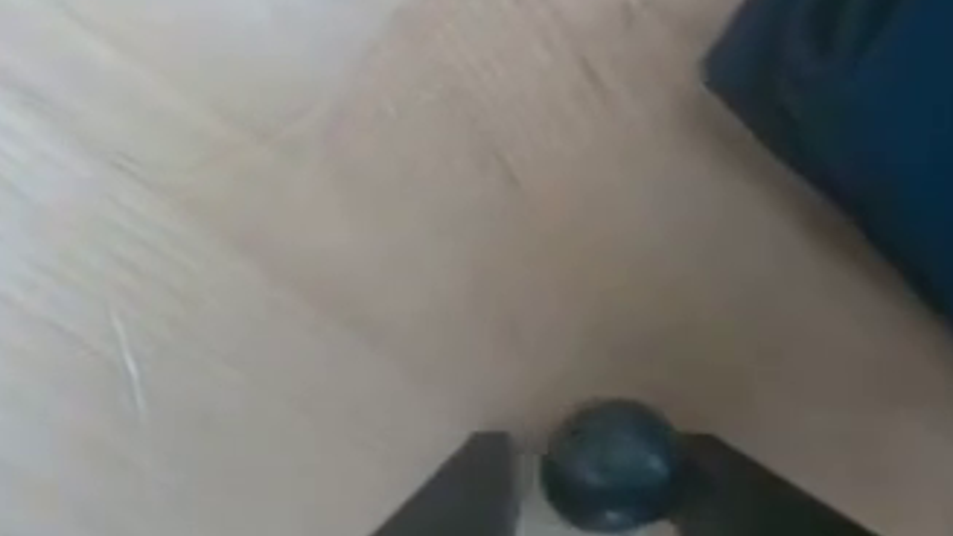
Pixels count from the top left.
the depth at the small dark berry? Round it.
~4 in
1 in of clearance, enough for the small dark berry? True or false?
true
